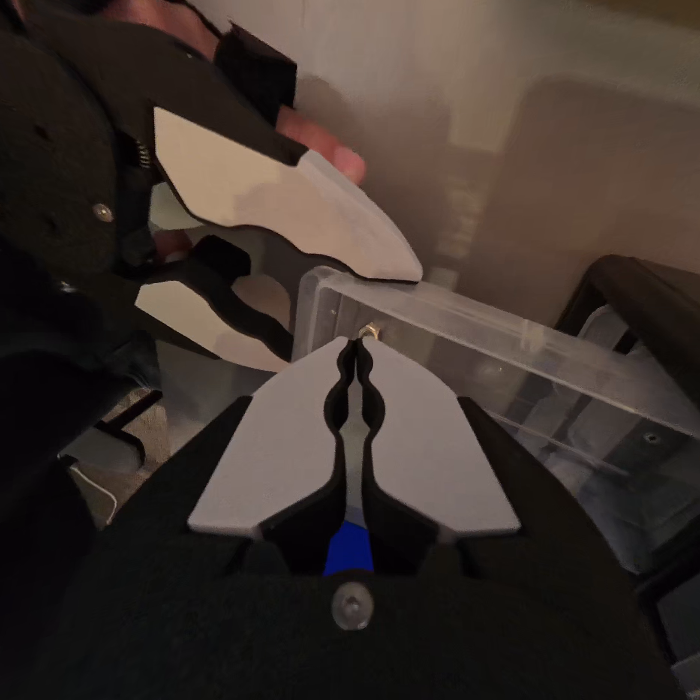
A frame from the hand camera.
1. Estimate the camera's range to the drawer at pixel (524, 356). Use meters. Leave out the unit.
0.108
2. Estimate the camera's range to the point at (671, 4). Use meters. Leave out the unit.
0.154
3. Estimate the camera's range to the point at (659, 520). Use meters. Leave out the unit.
0.113
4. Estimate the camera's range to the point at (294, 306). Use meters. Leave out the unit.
0.284
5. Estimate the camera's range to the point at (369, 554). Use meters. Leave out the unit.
0.368
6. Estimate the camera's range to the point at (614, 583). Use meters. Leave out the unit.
0.053
